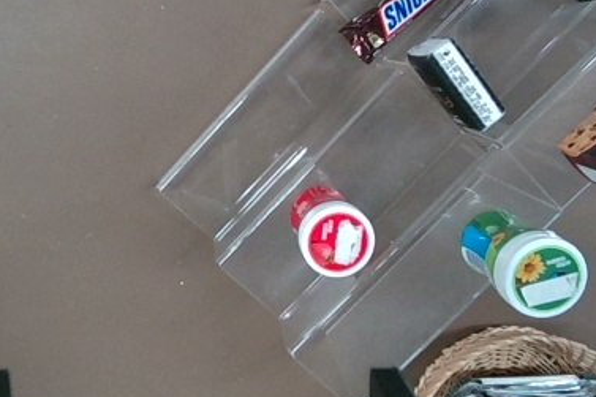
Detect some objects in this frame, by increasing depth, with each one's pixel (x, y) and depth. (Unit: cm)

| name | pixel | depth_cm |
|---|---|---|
| white green lidded container | [541, 274] | 38.4 |
| white green lidded container | [335, 239] | 40.1 |
| small black box | [440, 62] | 43.8 |

